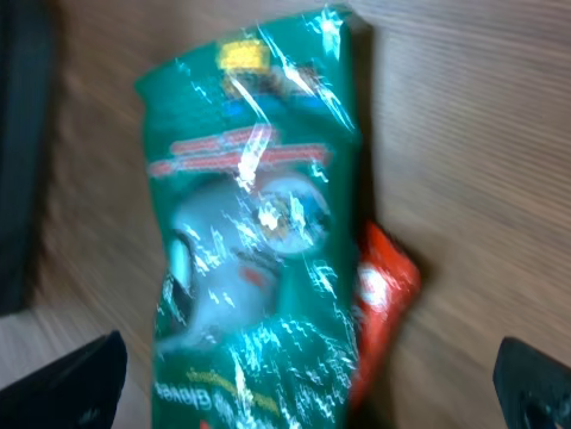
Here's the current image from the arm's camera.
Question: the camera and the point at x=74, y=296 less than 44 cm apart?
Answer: Yep.

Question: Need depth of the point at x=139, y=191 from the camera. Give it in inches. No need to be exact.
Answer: 10 in.

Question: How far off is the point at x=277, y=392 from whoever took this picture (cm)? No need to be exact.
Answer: 18 cm.

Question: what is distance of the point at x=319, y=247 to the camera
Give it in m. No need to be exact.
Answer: 0.16 m.

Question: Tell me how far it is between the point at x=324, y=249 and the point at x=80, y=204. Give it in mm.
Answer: 234 mm.

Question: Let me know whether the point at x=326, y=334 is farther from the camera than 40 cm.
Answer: Nope.

